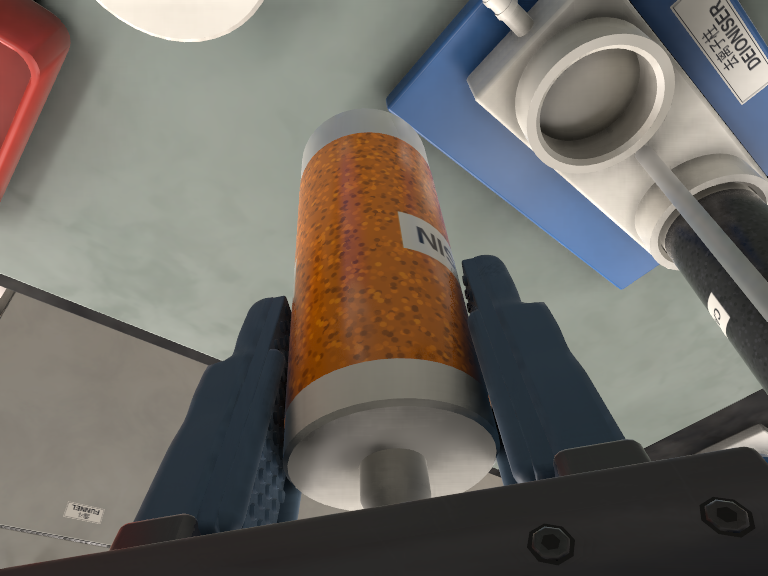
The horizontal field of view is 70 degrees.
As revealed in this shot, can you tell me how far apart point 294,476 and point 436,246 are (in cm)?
6.4

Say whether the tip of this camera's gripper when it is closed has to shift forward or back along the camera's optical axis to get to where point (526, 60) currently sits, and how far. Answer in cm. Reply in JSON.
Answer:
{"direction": "forward", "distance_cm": 6.4}

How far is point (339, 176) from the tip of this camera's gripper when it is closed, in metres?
0.042

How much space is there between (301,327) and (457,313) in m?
0.035

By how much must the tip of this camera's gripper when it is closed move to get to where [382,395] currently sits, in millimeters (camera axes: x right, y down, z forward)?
(0, 10, -55)

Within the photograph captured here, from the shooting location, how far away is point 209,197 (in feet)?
0.956

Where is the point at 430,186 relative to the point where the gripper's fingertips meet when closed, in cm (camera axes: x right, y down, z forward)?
(1.4, -4.0, 1.1)

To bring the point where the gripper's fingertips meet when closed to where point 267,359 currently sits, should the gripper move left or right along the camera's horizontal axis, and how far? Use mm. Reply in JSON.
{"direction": "left", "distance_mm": 26}

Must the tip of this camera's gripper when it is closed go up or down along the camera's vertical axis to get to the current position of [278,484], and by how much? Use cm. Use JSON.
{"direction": "down", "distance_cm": 3.1}

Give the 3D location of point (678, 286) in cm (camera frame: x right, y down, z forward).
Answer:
(20.1, -0.1, 37.1)

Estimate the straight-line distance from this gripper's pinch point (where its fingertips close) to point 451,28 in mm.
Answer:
146

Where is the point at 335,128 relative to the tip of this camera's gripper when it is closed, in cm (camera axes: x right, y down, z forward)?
(-1.5, -6.1, 2.2)

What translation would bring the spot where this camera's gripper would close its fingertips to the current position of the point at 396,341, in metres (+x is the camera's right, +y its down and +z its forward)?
(0.003, 0.001, -0.046)

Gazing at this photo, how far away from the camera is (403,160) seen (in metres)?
0.162

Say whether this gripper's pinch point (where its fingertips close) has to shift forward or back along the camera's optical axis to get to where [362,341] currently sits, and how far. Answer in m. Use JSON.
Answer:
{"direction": "back", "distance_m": 0.046}

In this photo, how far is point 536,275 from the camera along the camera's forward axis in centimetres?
35.2

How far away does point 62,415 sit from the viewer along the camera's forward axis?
114.6 centimetres

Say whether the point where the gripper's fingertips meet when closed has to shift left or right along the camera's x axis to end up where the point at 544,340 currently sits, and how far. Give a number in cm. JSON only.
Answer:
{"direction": "right", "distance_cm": 3.1}

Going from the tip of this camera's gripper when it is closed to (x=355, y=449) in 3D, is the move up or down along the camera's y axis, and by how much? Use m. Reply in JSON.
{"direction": "down", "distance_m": 0.023}

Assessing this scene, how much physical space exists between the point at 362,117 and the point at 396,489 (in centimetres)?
12.0
